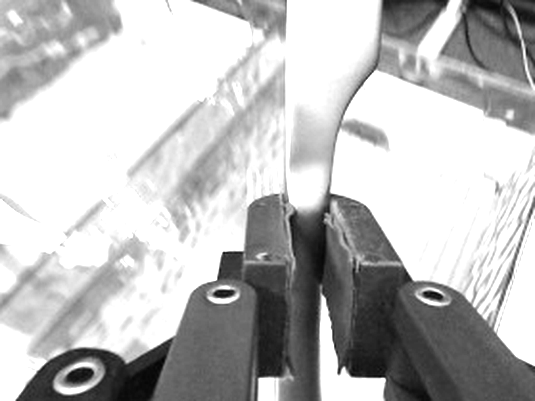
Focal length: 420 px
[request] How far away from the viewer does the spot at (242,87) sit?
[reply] 27.7 centimeters
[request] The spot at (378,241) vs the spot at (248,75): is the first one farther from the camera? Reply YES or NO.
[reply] NO
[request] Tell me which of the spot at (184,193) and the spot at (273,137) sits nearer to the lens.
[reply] The spot at (184,193)
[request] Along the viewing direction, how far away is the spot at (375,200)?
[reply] 29.1 centimeters
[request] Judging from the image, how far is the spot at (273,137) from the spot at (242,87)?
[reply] 5.6 centimeters
